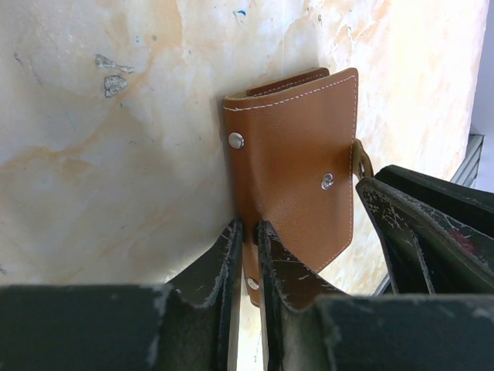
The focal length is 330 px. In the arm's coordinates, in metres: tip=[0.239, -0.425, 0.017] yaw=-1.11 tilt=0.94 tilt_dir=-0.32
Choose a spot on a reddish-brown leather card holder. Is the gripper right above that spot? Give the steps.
Reddish-brown leather card holder: at (289, 116)
Where the gripper would land: (248, 228)
Offset right in the picture ≈ 0.016 m
Offset up in the picture ≈ 0.049 m
Picture right, in the arm's axes = (cos(yaw), sin(yaw)) = (cos(-1.11), sin(-1.11)) = (0.445, -0.896)
Picture up, in the arm's axes = (-sin(yaw), cos(yaw)) = (0.896, 0.445)
Move = offset right × picture right + offset up × picture up = 0.016 × (0.445, -0.896) + 0.049 × (0.896, 0.445) = (0.051, 0.007) m
Goal = tip + move = (0.239, -0.425) + (0.051, 0.007) = (0.290, -0.418) m
Length of the move = √(0.051² + 0.007²) = 0.051 m
Lined up (within 0.02 m)? 0.051 ≥ 0.02, so no
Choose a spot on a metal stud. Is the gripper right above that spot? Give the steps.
Metal stud: at (235, 138)
Where the gripper would land: (248, 228)
Offset right in the picture ≈ -0.009 m
Offset up in the picture ≈ 0.041 m
Picture right, in the arm's axes = (cos(yaw), sin(yaw)) = (cos(-1.11), sin(-1.11)) = (0.445, -0.896)
Picture up, in the arm's axes = (-sin(yaw), cos(yaw)) = (0.896, 0.445)
Move = offset right × picture right + offset up × picture up = -0.009 × (0.445, -0.896) + 0.041 × (0.896, 0.445) = (0.033, 0.026) m
Goal = tip + move = (0.239, -0.425) + (0.033, 0.026) = (0.272, -0.399) m
Length of the move = √(0.033² + 0.026²) = 0.042 m
Lined up (within 0.02 m)? 0.042 ≥ 0.02, so no
